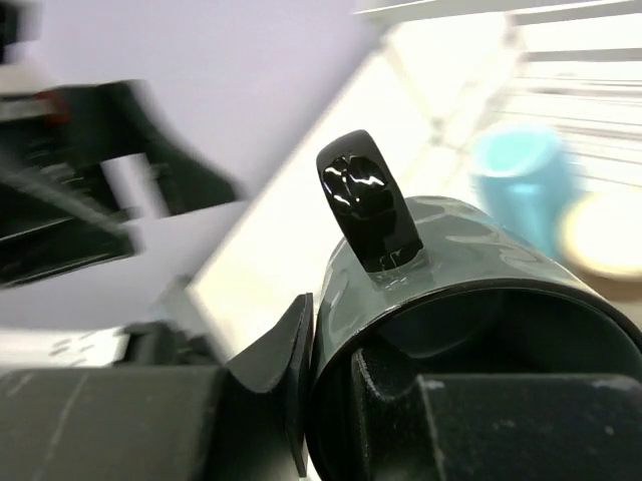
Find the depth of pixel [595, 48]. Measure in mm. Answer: 422 mm
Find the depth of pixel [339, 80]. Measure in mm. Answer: 826 mm
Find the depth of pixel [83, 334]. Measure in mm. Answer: 476 mm
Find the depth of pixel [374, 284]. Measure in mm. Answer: 97 mm
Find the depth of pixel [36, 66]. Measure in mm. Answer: 556 mm
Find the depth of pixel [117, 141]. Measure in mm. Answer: 268 mm
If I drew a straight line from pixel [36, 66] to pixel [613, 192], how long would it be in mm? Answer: 709 mm
